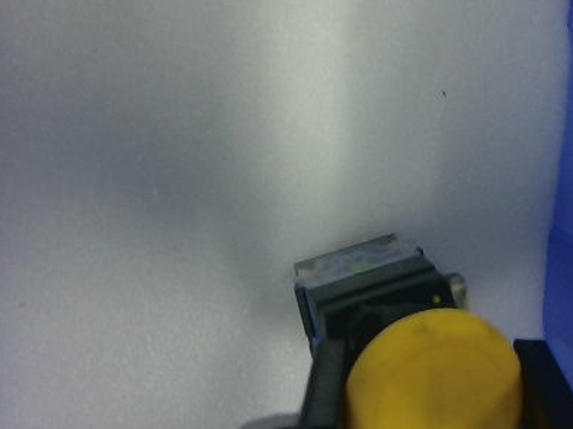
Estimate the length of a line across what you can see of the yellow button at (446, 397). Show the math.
Real size: about 3.5 cm
Edge pixels: (346, 397), (521, 397)
Apparent size = 521 - 346 = 175 px
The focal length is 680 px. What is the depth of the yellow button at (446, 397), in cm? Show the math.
Distance = focal length * real size / apparent size = 680 * 3.5 / 175 = 13.6 cm
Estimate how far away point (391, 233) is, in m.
0.21
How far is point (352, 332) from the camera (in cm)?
16.2
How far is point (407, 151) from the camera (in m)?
0.20
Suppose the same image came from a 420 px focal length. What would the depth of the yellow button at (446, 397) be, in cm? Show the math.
Distance = focal length * real size / apparent size = 420 * 3.5 / 175 = 8.4 cm
